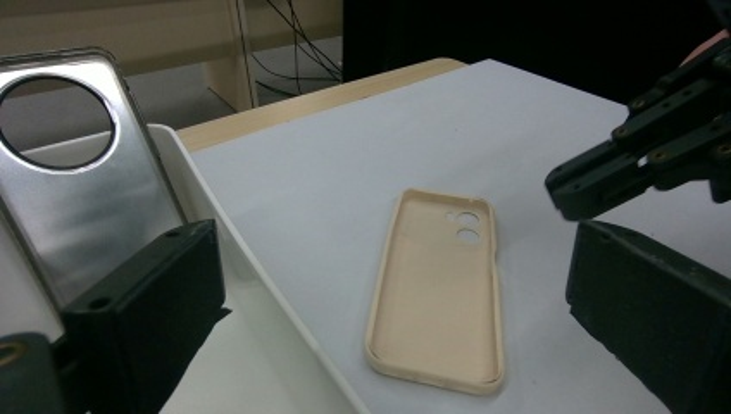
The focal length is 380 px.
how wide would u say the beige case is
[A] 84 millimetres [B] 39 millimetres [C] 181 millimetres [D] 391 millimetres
[A] 84 millimetres
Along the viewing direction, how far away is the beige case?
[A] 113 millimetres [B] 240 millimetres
[B] 240 millimetres
